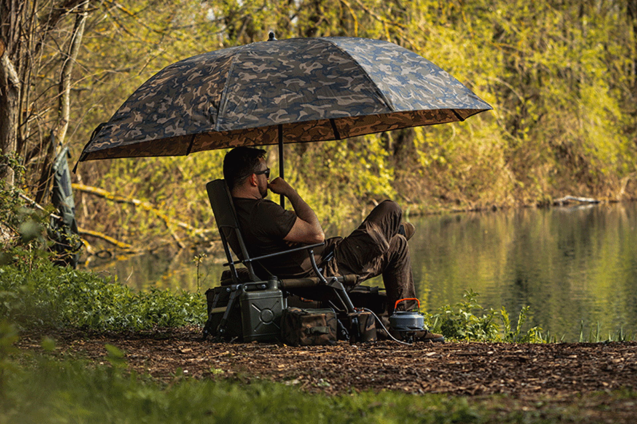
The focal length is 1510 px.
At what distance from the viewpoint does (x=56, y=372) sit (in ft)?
21.5

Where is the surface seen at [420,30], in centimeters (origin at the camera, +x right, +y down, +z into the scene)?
(176, -313, 2612)

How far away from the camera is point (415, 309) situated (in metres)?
10.2

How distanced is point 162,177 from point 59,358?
20.0 metres

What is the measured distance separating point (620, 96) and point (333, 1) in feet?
63.9

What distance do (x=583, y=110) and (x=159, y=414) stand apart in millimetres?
36750

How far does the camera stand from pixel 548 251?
25.4 m

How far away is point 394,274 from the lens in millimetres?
10195

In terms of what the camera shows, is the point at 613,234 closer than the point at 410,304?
No

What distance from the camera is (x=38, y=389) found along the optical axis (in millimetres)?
5852

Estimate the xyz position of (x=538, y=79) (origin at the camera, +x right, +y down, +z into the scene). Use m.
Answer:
(6.35, -3.83, 43.56)

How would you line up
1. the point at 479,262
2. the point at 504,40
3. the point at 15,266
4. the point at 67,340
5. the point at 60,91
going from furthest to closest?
1. the point at 504,40
2. the point at 479,262
3. the point at 60,91
4. the point at 15,266
5. the point at 67,340

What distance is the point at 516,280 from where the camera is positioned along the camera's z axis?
66.0 feet

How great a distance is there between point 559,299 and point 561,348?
898 cm

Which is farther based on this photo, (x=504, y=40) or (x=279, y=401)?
(x=504, y=40)

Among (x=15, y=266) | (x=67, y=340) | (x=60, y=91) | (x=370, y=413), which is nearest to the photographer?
(x=370, y=413)

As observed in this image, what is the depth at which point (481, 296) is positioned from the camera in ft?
57.7

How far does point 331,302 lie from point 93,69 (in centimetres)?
1427

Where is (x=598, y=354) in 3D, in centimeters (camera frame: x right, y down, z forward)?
(148, 75, 799)

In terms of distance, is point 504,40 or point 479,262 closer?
point 479,262

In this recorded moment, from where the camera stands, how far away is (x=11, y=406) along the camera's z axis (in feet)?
17.9

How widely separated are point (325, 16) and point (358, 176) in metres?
3.29

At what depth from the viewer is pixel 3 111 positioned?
45.9ft
